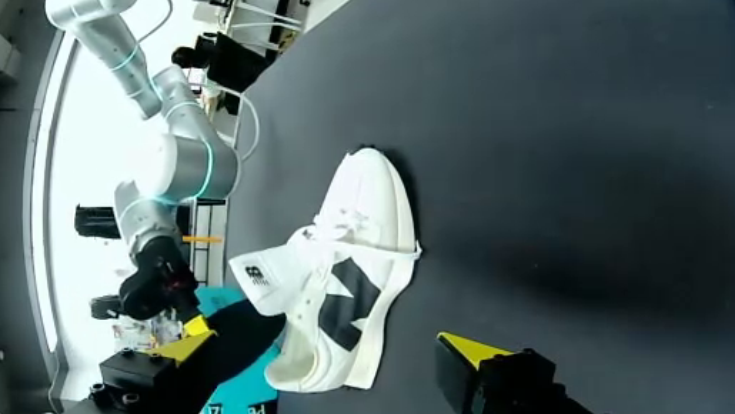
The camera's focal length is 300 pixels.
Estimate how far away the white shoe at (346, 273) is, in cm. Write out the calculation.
Real size ≈ 16.4 cm
Opposite edges: (253, 304), (420, 250)
Size in pixels = √((420 - 253)² + (304 - 250)²) = 176 px
Distance from the camera = focal length · real size / size in pixels = 300 · 16.4 / 176 = 28.0 cm
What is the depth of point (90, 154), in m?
2.409
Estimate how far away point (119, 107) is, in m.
2.472
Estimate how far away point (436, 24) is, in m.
0.270
